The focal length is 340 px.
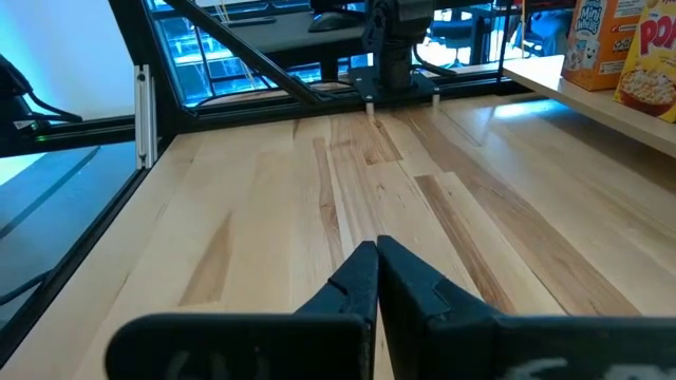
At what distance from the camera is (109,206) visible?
370 millimetres

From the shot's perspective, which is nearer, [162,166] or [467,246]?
[467,246]

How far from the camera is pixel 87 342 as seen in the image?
22.8cm

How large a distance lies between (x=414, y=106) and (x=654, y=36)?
29.2 cm

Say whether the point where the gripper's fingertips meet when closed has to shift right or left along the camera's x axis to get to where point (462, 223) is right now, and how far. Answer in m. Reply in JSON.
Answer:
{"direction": "right", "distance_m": 0.093}

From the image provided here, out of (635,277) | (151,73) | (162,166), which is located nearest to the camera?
(635,277)

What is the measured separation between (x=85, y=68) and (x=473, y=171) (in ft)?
8.713

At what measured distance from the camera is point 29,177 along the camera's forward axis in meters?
0.460

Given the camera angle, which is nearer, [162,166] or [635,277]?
[635,277]

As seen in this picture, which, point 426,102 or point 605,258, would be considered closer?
point 605,258

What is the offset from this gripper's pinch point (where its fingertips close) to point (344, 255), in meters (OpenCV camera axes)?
(-0.009, 0.035, 0.168)

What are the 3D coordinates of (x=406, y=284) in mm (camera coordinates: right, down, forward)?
(13, 20, 72)

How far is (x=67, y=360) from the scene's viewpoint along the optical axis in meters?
0.218

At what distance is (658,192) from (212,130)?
55.7 cm

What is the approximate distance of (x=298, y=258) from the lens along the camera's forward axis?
0.922 feet

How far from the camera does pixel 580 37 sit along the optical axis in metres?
0.416

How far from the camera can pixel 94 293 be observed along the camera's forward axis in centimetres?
26.5

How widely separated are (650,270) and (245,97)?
60.9cm

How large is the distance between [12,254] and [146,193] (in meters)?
0.125

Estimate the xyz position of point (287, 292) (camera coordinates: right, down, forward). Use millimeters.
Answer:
(-41, 75, 250)

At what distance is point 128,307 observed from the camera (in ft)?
0.823

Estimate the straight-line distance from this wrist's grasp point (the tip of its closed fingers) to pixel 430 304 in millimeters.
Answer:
47

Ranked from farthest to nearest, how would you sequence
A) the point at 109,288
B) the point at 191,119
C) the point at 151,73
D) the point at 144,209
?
1. the point at 191,119
2. the point at 151,73
3. the point at 144,209
4. the point at 109,288

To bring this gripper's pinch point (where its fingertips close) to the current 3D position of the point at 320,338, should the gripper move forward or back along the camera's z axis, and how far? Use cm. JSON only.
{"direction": "back", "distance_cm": 7.3}

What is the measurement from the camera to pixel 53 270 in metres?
0.288

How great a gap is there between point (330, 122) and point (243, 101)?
0.557 feet

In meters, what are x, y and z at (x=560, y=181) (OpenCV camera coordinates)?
(0.217, -0.009, 0.341)
